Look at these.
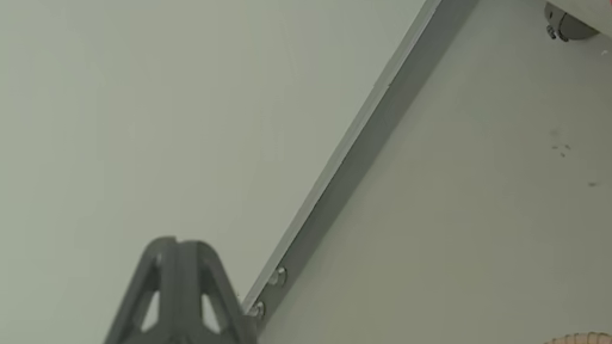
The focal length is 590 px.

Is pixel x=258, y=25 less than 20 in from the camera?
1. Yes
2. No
2
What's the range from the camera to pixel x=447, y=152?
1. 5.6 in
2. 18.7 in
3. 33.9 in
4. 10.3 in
3
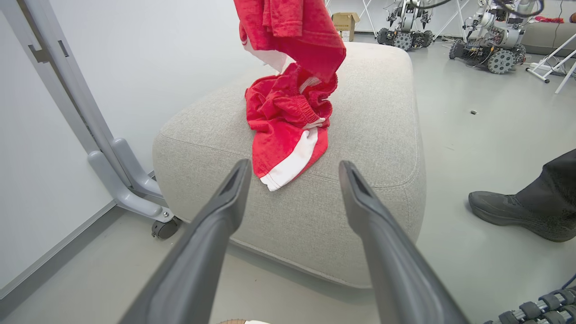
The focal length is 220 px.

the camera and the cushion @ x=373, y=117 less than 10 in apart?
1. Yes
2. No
2
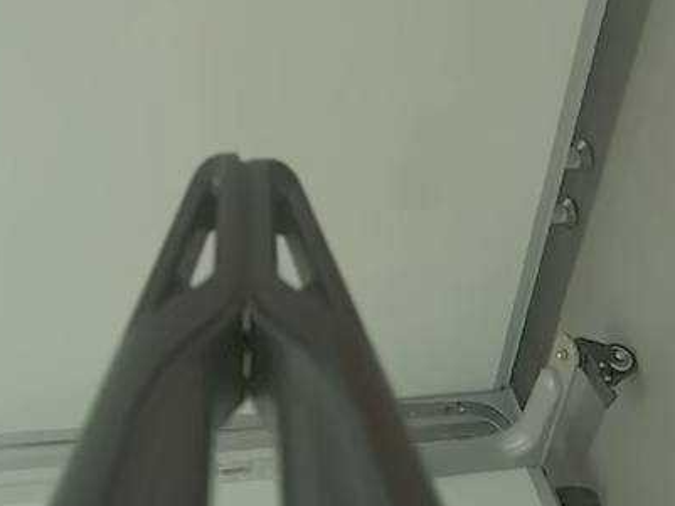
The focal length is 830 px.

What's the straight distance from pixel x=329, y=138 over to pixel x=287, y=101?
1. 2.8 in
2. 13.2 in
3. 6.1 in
1
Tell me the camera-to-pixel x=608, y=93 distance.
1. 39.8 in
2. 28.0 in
1
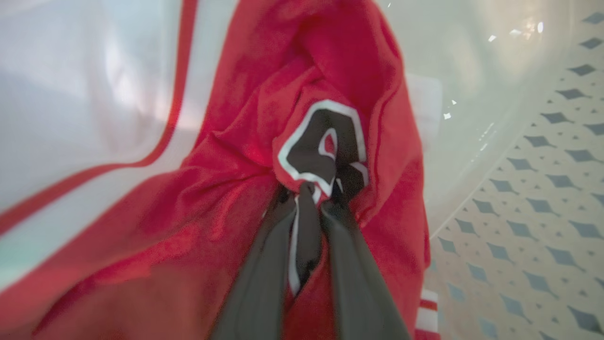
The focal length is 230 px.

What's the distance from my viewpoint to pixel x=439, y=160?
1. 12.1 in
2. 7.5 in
2
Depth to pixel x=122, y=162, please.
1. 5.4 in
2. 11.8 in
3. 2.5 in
1
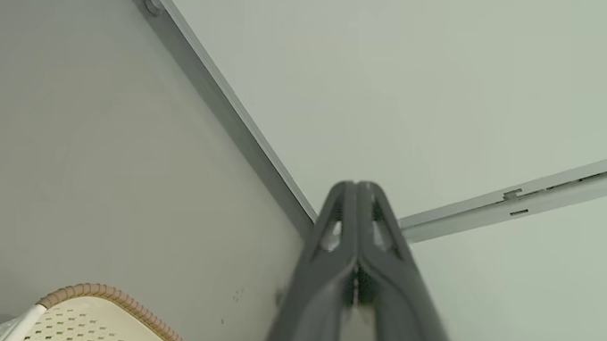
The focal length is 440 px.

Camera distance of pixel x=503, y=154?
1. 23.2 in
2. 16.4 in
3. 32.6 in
3
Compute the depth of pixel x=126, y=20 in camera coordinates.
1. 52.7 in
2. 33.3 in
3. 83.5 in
2
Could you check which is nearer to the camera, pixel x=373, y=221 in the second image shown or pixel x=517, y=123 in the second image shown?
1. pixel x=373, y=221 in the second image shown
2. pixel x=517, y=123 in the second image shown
1
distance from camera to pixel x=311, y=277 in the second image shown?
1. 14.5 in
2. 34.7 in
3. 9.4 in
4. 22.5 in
4
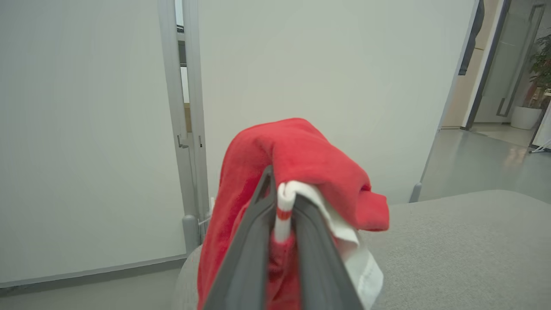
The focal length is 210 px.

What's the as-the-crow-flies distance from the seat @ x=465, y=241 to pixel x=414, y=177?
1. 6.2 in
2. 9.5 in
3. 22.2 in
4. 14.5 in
3
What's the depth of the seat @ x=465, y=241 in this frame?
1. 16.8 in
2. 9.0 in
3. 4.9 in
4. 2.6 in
1
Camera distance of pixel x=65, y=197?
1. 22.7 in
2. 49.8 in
1
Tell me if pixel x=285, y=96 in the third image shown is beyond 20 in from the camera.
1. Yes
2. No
1
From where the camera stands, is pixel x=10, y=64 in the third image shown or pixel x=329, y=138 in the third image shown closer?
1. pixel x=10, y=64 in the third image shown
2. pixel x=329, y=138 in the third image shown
1
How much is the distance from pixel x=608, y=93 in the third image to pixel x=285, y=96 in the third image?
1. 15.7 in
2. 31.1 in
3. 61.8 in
1
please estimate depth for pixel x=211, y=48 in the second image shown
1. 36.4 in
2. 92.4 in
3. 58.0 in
1
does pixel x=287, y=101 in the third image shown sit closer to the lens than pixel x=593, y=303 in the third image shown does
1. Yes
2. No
1
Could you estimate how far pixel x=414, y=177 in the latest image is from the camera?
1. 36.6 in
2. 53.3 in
1
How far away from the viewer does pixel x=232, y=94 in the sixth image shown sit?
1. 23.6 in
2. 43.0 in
1
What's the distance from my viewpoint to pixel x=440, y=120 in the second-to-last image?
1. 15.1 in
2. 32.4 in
2
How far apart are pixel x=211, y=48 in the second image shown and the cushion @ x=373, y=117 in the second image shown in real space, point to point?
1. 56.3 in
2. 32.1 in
2
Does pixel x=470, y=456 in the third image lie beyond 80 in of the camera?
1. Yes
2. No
2
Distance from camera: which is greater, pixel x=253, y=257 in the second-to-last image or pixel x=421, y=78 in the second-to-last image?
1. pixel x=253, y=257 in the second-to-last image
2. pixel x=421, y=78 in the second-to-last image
1
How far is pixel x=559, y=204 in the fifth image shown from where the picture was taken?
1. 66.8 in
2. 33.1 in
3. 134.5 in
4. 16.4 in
2
